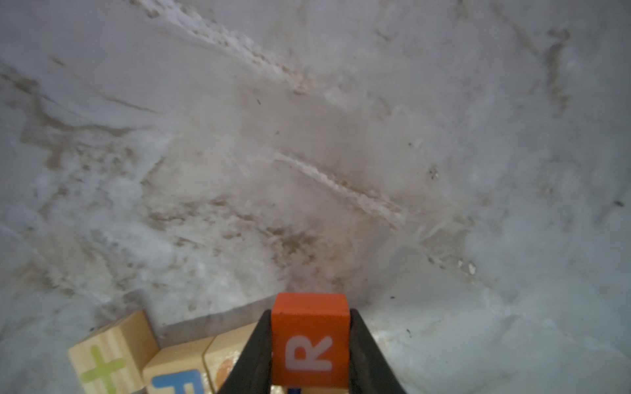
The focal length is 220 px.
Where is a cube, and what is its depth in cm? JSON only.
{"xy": [174, 372], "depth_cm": 10.0}
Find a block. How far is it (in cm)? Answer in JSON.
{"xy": [112, 355], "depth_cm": 10.1}
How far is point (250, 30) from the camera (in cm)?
10.6
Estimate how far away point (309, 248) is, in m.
0.109
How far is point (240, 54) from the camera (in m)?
0.107
